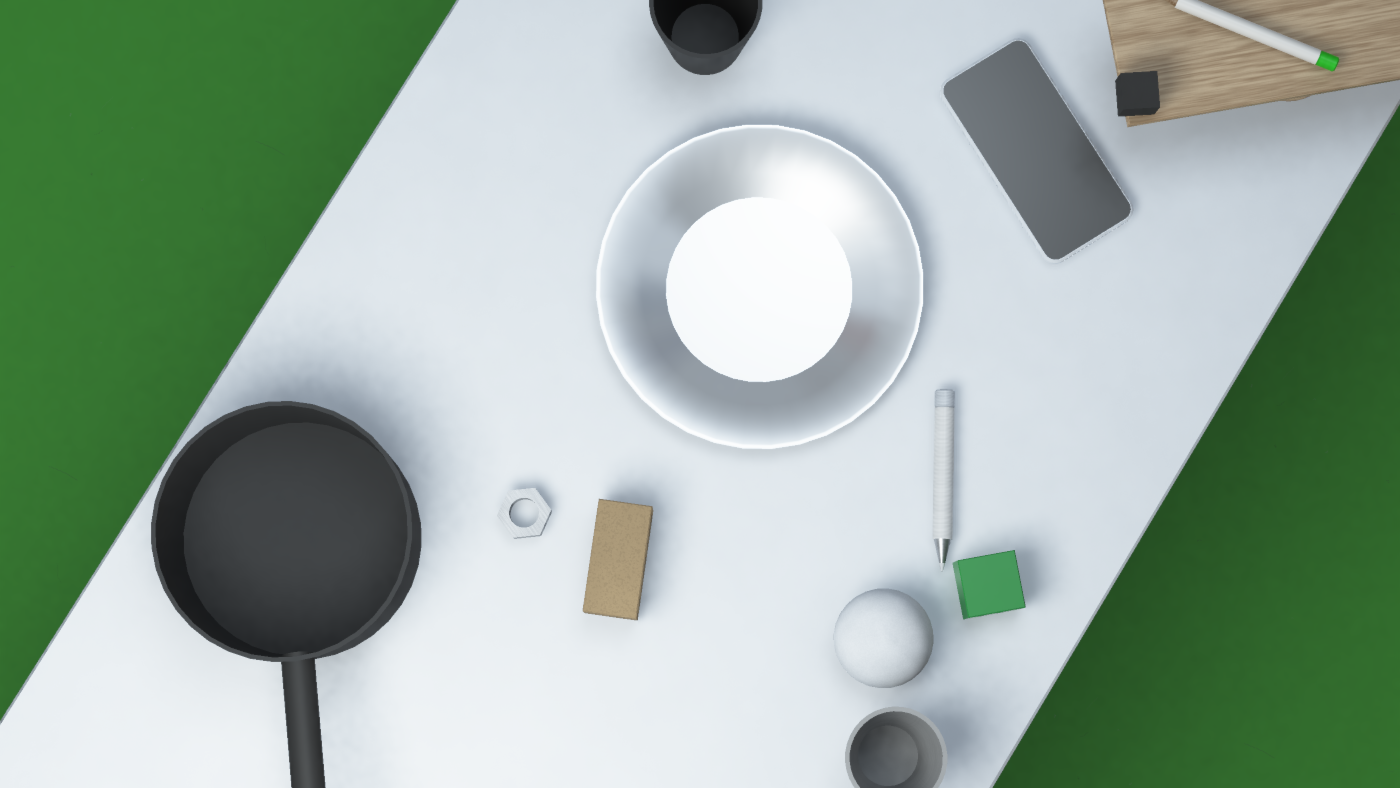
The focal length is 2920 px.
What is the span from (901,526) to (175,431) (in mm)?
932

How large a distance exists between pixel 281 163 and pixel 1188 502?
0.895 m

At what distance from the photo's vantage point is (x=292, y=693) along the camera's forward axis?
6.178 ft

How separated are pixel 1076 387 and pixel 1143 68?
22.8 centimetres

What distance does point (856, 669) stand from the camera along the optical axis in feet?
6.339

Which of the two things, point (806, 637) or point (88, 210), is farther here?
point (88, 210)

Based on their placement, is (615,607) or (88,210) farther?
(88,210)

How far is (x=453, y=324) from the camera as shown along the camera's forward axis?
2.007m

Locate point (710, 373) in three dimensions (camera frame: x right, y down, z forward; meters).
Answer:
(0.007, -0.014, 1.999)

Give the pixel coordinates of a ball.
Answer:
[883, 638]

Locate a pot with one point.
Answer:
[286,547]

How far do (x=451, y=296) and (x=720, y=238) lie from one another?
189 mm

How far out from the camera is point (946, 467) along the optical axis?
1984 mm

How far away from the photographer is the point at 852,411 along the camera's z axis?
1981mm

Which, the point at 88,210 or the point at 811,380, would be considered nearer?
the point at 811,380

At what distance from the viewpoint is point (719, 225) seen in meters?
2.011

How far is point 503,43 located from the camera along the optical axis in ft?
6.652

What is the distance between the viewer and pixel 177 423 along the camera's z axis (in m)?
2.688

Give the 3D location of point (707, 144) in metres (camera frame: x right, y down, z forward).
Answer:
(0.005, -0.171, 2.001)
